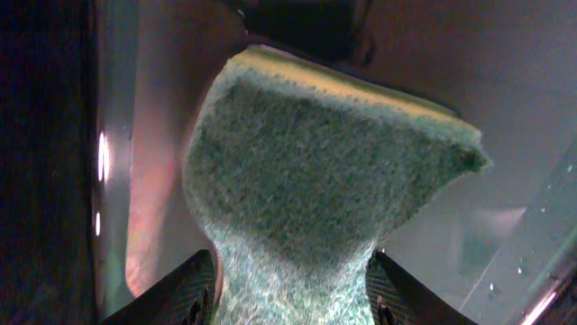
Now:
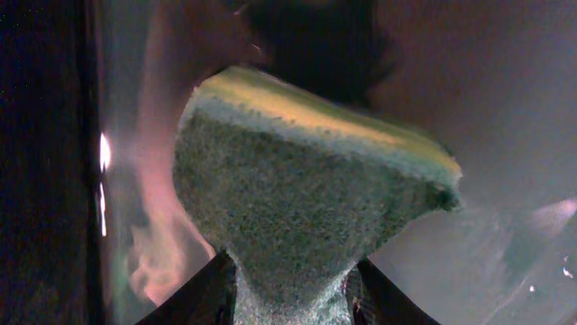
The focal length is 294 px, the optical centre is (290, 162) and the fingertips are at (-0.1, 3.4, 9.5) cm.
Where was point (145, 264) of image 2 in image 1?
[137, 266]
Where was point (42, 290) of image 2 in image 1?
[44, 290]
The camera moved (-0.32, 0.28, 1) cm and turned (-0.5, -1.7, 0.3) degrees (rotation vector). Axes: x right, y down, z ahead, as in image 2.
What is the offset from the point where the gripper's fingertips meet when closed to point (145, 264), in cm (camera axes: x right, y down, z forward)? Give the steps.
Match in image 1: (137, 266)
Lens distortion: small
Without the rotation = (137, 266) rotated by (0.5, 1.7, -0.3) degrees = (149, 262)
Parallax in x = 149 − 145 = 4 px, too small to triangulate
Depth by eye ≈ 10.8 cm
Right of the camera = (x − centre x) × depth ÷ focal length = (145 − 290) × 10.8 ÷ 294 = -5.3 cm
Down from the camera = (y − centre y) × depth ÷ focal length = (264 − 162) × 10.8 ÷ 294 = 3.7 cm
Offset = (right, down, depth) − fingertips = (-5.3, 3.7, 10.8) − (-0.1, 3.4, 9.5) = (-5.2, 0.3, 1.3) cm
Between the fingers? no
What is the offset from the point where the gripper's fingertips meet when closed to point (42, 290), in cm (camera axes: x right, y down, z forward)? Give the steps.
Match in image 1: (44, 290)
Lens distortion: small
Without the rotation = (44, 290) rotated by (0.5, 1.7, -0.3) degrees = (60, 285)
Parallax in x = 60 − 42 = 18 px
Pixels from centre = 60 − 290 = -230 px
Depth = (focal length × move right − pixels from centre × move ahead) ÷ parallax = (294 × (-0.32) − (-230) × 1) ÷ 18 = (-94.08 − (-230)) ÷ 18 = 135.92 ÷ 18 = 7.6 cm
Right of the camera = (x − centre x) × depth ÷ focal length = (42 − 290) × 7.6 ÷ 294 = -6.4 cm
Down from the camera = (y − centre y) × depth ÷ focal length = (290 − 162) × 7.6 ÷ 294 = 3.3 cm
Offset = (right, down, depth) − fingertips = (-6.4, 3.3, 7.6) − (-0.1, 3.4, 9.5) = (-6.3, -0.1, -1.9) cm
Between the fingers? no
